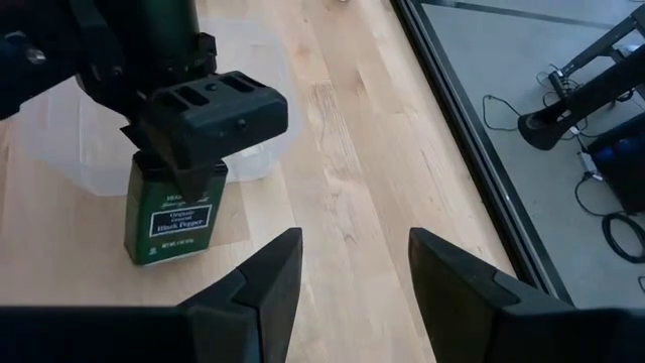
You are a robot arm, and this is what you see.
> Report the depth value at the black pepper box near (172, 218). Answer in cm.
Estimated at 23.3 centimetres.
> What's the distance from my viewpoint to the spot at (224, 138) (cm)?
About 13.4 centimetres from the camera.
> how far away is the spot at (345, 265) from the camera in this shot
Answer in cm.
Approximately 33.0 centimetres.
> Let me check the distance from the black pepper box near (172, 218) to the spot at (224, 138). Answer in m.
About 0.127 metres.
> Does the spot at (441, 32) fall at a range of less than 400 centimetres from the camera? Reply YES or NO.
YES.
